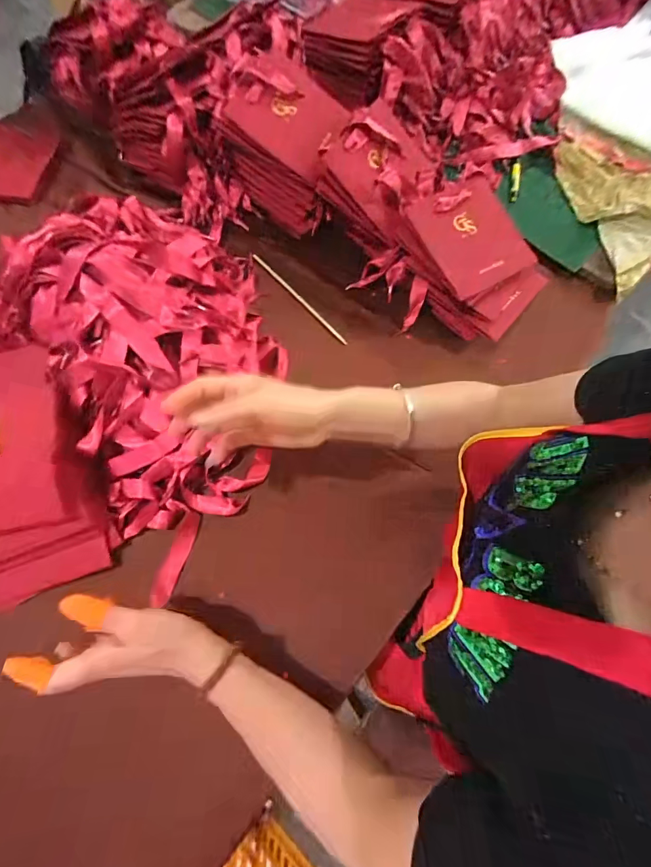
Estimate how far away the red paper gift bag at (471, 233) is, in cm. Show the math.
Edges: (429, 196), (490, 290)
Actual size ≈ 14.6 cm
Size in pixels = √((490 − 429)² + (290 − 196)²) = 112 px
Focal length ≈ 380 px
Distance = focal length × actual size ÷ size in pixels = 380 × 14.6 ÷ 112 = 49.5 cm
